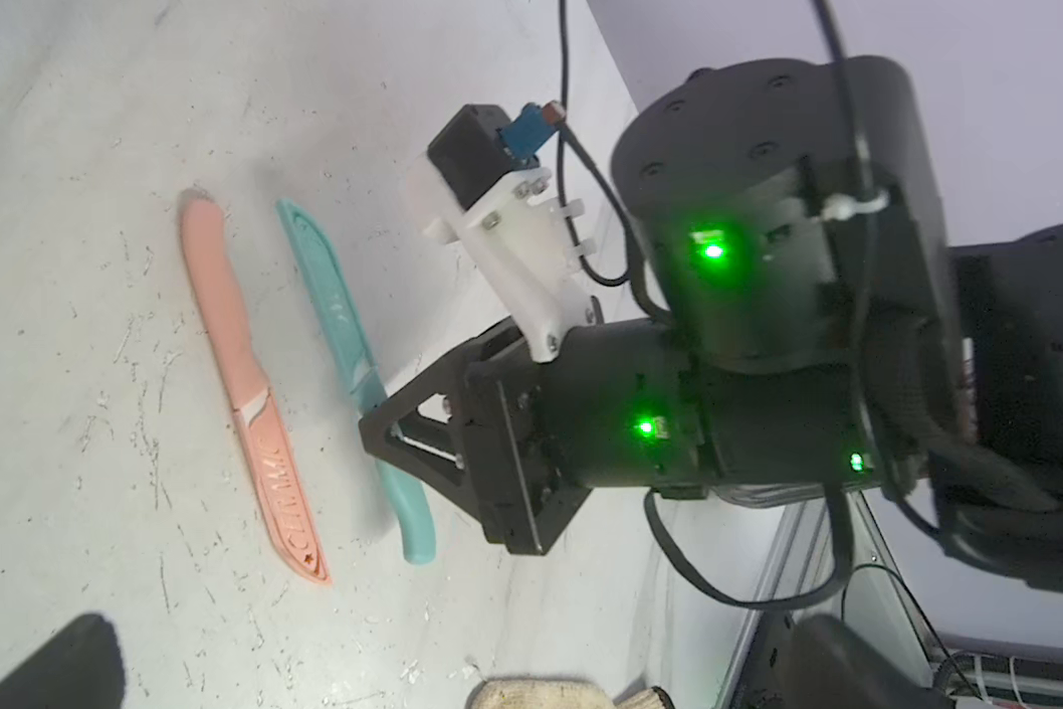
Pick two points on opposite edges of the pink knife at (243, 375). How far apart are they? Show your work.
True size ≈ 16.5 cm
Opposite edges: (191, 197), (303, 576)
Size in the image = √((303 - 191)² + (576 - 197)²) = 395 px
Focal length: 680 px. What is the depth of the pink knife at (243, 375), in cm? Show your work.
Distance from the camera = focal length × true size / size in the image = 680 × 16.5 / 395 = 28.4 cm
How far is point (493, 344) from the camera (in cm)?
26.2
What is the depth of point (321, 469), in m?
0.320
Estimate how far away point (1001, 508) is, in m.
0.165
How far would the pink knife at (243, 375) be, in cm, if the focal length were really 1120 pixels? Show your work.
Distance from the camera = focal length × true size / size in the image = 1120 × 16.5 / 395 = 46.8 cm
